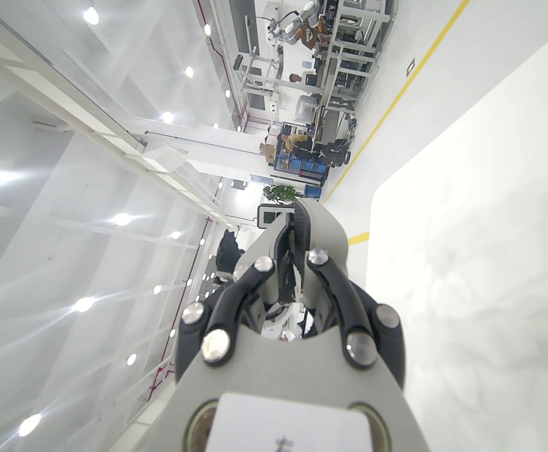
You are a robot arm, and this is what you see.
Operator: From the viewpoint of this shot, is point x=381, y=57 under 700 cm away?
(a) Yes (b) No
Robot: a
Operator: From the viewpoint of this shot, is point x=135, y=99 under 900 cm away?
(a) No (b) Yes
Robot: b
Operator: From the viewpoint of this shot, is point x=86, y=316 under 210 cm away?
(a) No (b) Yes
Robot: a
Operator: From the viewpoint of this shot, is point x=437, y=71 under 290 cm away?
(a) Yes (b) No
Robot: a
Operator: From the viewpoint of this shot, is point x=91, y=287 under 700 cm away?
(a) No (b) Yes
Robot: b
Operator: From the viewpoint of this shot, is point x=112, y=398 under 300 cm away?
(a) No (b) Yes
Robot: a
